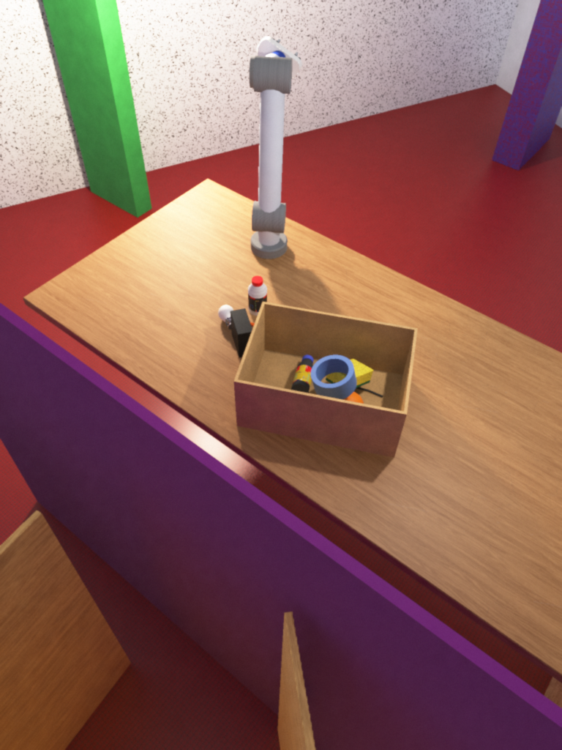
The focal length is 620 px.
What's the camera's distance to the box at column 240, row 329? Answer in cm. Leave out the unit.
158
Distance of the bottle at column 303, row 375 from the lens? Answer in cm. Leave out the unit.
153
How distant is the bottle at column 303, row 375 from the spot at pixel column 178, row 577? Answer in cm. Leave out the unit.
61
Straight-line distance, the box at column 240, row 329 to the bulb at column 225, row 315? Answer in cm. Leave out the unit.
13
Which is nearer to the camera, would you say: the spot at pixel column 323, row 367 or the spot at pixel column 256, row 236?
spot at pixel column 323, row 367
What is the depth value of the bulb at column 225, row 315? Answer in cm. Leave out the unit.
169
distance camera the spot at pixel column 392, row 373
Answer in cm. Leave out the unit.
161
